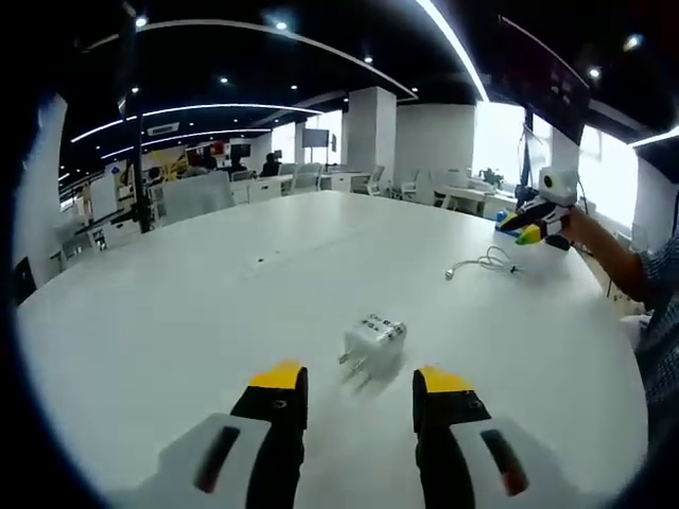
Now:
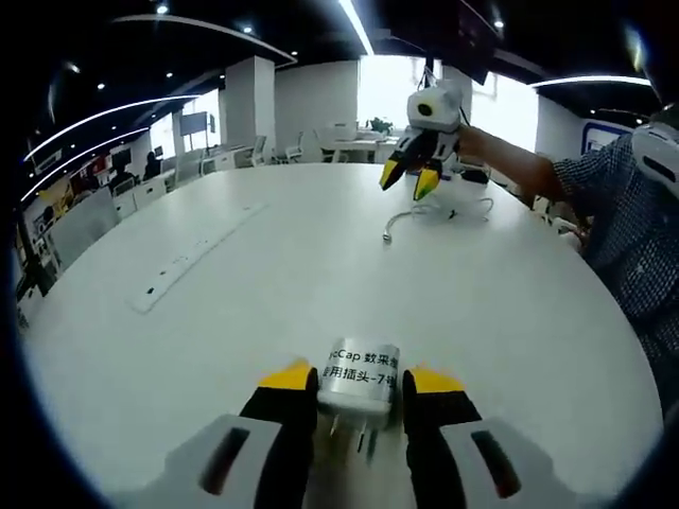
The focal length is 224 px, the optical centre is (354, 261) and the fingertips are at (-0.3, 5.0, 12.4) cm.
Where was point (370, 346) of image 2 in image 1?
[390, 319]
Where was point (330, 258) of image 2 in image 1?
[404, 279]
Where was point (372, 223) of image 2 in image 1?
[446, 263]
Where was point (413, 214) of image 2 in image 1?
[479, 263]
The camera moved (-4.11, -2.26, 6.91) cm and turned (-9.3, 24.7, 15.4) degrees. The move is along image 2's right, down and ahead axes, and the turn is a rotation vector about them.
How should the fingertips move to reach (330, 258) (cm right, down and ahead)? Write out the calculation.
In image 1: (404, 279)
Lens distortion: small
Corrected for the turn = (404, 279) rotated by (9.3, -24.7, -15.4) degrees = (305, 242)
Shift in x = 305 - 330 = -25 px
Pixels from centre = 305 - 354 = -49 px
Depth = (focal length * move right - pixels from centre * move ahead) / shift = (224 * (-4.11) - (-49) * 6.91) / (-25) = (-920.64 - (-338.59)) / (-25) = -582.05 / (-25) = 23.3 cm
Right of the camera = (x - centre x) * depth / focal length = (330 - 354) * 23.3 / 224 = -2.5 cm
Down from the camera = (y - centre y) * depth / focal length = (258 - 261) * 23.3 / 224 = -0.3 cm
Offset = (right, down, depth) - fingertips = (-2.5, -0.3, 23.3) - (-0.3, 5.0, 12.4) = (-2.2, -5.3, 10.9) cm
Is that point where the fingertips would close? no
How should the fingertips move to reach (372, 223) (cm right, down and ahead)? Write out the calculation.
In image 1: (446, 263)
Lens distortion: too large to triangulate
Estimated depth ~ 31.1 cm
Right of the camera = (x - centre x) * depth / focal length = (372 - 354) * 31.1 / 224 = 2.5 cm
Down from the camera = (y - centre y) * depth / focal length = (223 - 261) * 31.1 / 224 = -5.3 cm
Offset = (right, down, depth) - fingertips = (2.5, -5.3, 31.1) - (-0.3, 5.0, 12.4) = (2.8, -10.3, 18.7) cm
Is that point where the fingertips would close? no
